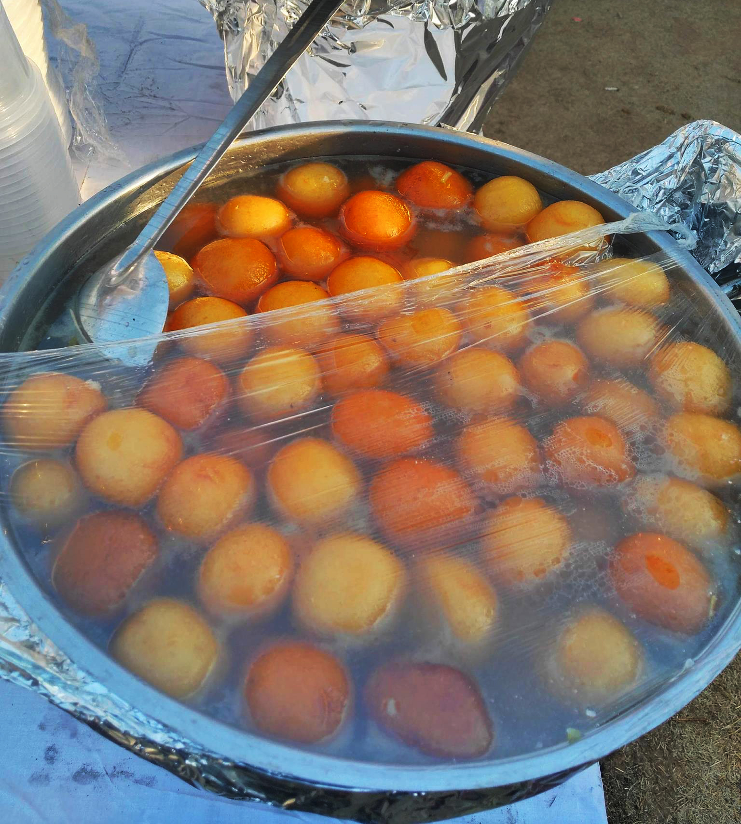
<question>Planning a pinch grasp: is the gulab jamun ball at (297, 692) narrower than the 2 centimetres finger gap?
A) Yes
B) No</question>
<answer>B</answer>
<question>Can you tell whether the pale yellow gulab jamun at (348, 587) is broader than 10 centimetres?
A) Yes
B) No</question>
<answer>B</answer>
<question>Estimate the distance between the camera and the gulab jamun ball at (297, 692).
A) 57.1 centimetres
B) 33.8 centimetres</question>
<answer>B</answer>
